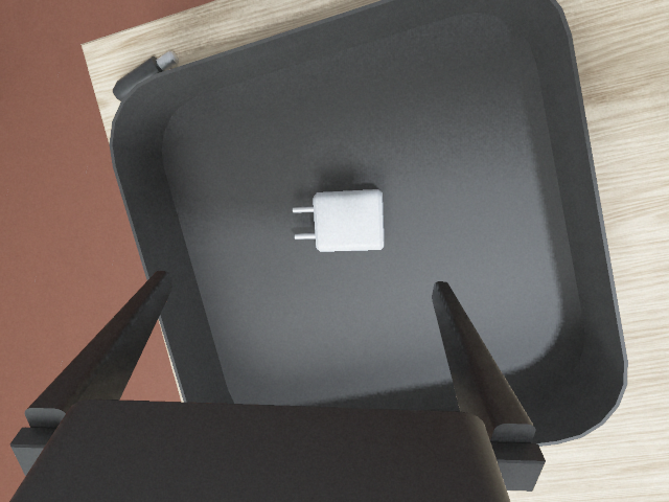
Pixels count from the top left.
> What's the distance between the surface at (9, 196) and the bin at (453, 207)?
~1404 millimetres
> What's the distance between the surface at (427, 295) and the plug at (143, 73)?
~253 millimetres
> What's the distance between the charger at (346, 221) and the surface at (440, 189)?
~68 millimetres
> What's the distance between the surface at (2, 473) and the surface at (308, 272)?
~1681 millimetres
